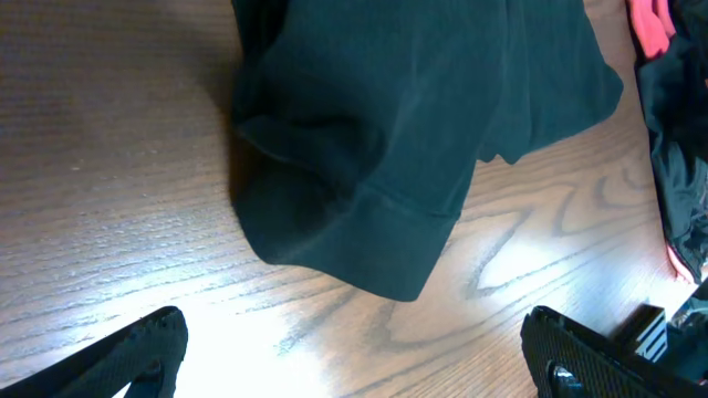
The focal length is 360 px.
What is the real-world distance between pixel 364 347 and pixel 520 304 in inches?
6.93

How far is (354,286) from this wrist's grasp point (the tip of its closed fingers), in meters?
0.14

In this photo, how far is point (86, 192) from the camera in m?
0.15

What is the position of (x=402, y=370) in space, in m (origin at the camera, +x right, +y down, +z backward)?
(0.032, 0.122, -0.255)

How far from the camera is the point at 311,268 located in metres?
0.21

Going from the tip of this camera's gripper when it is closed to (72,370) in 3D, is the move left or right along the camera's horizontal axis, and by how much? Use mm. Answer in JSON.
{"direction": "left", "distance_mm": 48}

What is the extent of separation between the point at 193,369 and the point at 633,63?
58.0cm

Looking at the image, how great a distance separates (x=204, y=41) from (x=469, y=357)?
0.29 meters

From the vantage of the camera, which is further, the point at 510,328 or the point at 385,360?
the point at 510,328

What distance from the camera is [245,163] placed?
19.0 centimetres

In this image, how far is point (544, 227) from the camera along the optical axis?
0.35m

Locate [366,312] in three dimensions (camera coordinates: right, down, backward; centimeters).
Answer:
(0.6, 7.4, -23.7)

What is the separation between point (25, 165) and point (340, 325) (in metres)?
0.17

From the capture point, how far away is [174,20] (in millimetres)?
169

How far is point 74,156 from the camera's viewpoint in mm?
150

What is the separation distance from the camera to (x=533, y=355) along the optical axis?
0.09 metres

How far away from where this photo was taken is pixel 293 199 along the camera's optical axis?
0.582 feet

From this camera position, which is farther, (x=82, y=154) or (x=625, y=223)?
(x=625, y=223)

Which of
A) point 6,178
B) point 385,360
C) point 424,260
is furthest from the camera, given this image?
point 385,360

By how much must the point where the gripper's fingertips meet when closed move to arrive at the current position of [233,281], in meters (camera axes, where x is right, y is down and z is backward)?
(-0.064, 0.009, -0.093)

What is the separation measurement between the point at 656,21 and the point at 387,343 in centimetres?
51.8

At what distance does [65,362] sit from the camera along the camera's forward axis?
0.06 m

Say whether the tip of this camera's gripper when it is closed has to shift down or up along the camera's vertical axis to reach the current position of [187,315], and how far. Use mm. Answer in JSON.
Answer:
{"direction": "down", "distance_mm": 24}

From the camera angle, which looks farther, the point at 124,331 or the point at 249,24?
the point at 249,24

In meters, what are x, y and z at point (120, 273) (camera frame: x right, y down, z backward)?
(-0.107, 0.033, -0.160)

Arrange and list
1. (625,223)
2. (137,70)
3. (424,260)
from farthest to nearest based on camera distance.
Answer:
(625,223)
(424,260)
(137,70)
